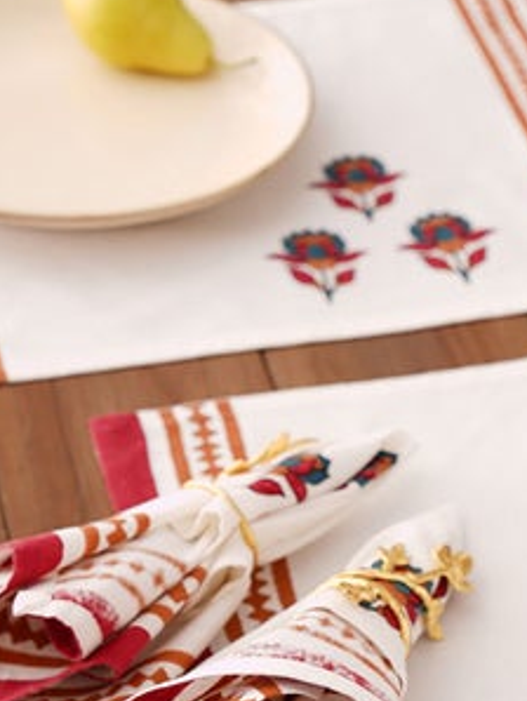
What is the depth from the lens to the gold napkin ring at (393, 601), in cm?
113.4
